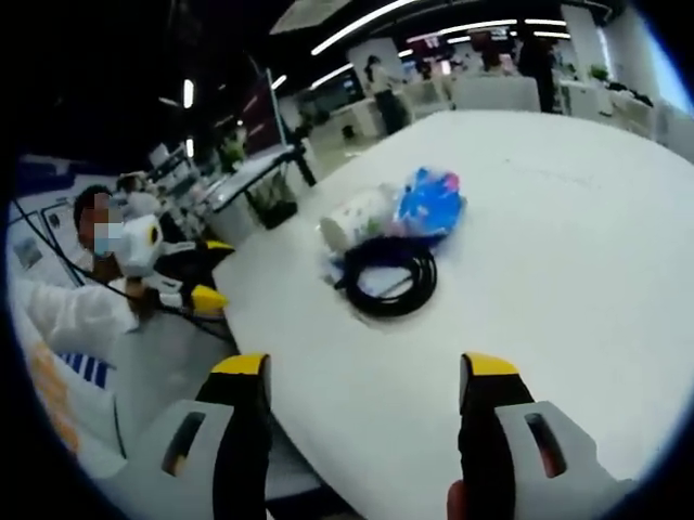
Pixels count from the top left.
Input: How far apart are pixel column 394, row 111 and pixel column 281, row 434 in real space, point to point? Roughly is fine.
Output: Best guess: 386 cm.
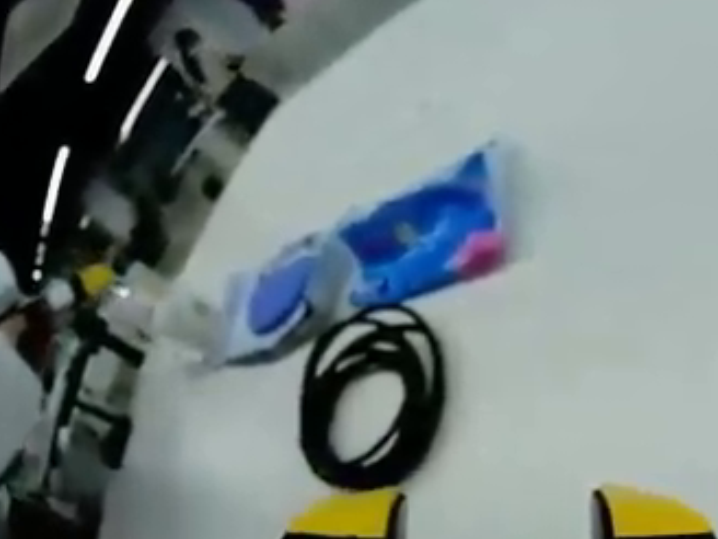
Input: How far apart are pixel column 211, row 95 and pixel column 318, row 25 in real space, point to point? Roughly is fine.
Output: Best guess: 153 cm.
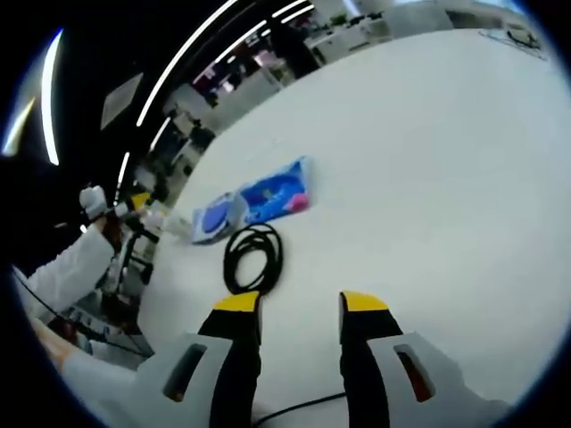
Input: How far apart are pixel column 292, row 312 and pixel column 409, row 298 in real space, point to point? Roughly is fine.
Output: Best guess: 12 cm.
